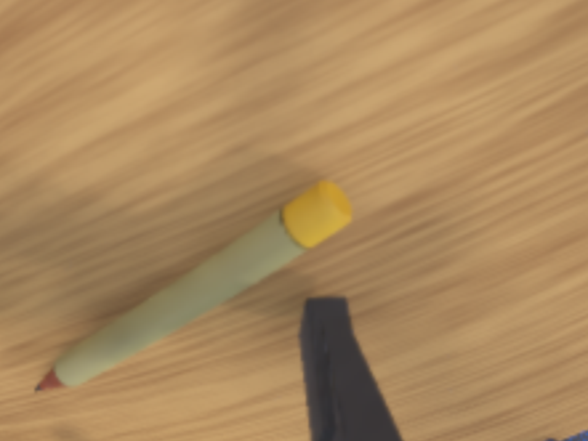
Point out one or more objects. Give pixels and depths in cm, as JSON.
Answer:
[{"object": "pen", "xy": [208, 285], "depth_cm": 11.9}]

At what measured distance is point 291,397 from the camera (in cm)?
17.4

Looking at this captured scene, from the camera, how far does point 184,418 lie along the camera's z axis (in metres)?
0.181

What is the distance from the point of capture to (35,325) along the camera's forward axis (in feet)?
0.460

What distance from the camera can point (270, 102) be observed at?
98mm
